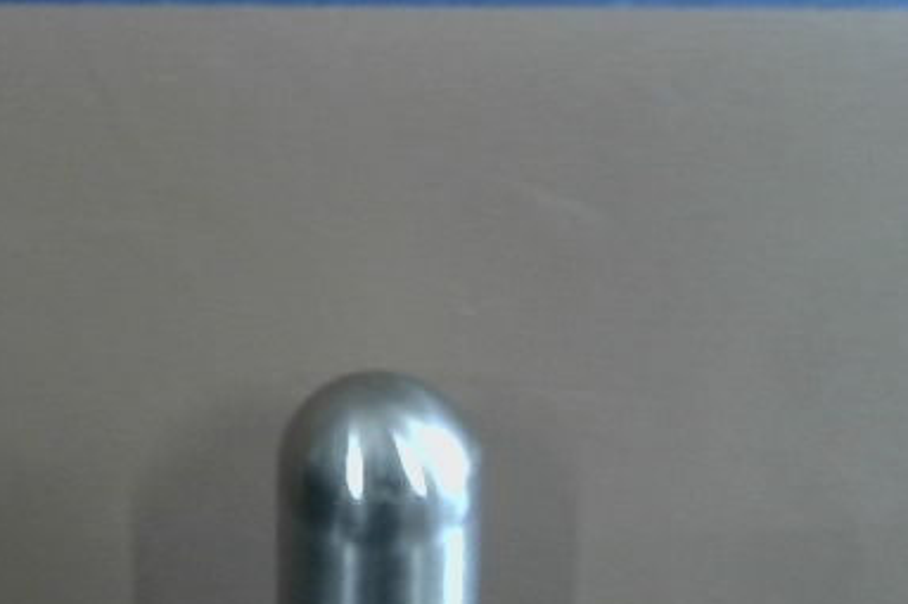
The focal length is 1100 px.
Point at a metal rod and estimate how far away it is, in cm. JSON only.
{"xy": [378, 458], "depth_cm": 14.9}
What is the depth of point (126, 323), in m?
0.149
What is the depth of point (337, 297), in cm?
15.0
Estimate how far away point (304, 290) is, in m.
0.149
